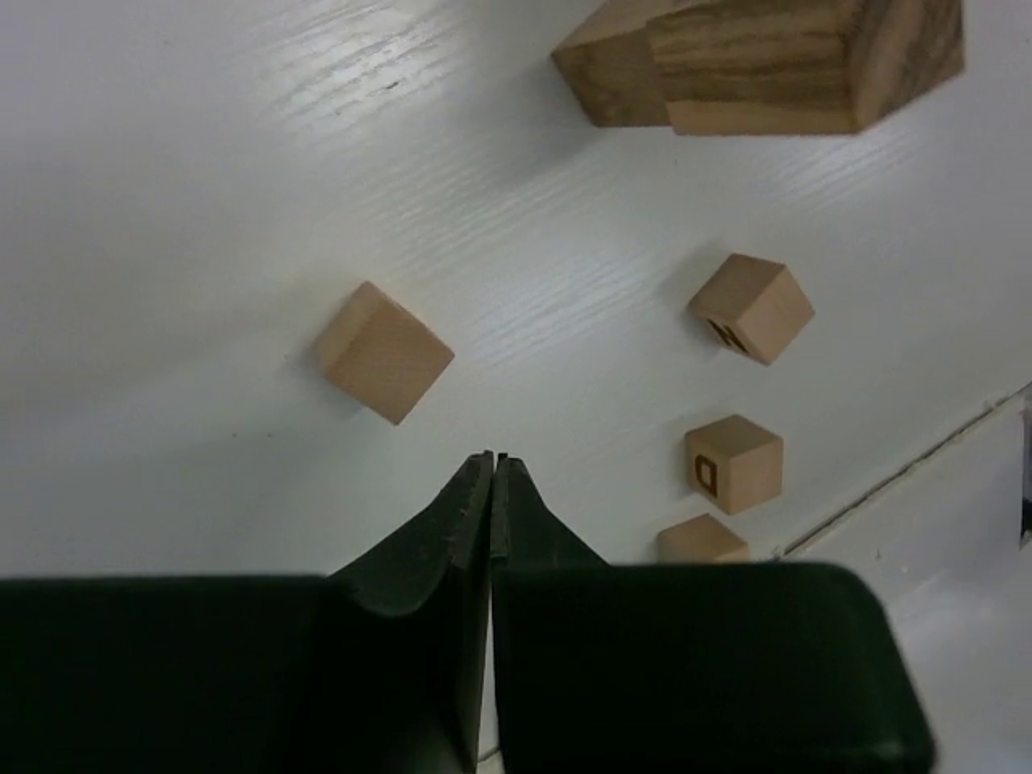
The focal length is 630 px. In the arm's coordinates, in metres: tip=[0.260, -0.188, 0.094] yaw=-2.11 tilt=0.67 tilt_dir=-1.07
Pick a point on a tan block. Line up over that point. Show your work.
Tan block: at (378, 353)
Where the gripper would land: (431, 395)
Gap right in the picture: about -0.015 m
Gap up in the picture: about 0.015 m
Picture right, in the arm's axes = (cos(yaw), sin(yaw)) = (cos(-2.11), sin(-2.11)) = (-0.513, -0.858)
Picture up, in the arm's axes = (-sin(yaw), cos(yaw)) = (0.858, -0.513)
Move = gap right * picture right + gap up * picture up = -0.015 * (-0.513, -0.858) + 0.015 * (0.858, -0.513) = (0.021, 0.005) m
Target = tip + move = (0.260, -0.188) + (0.021, 0.005) = (0.281, -0.183) m
Length of the move = sqrt(0.021^2 + 0.005^2) = 0.022 m
Lined up already (within 0.02 m)? 0.022 >= 0.02, so no
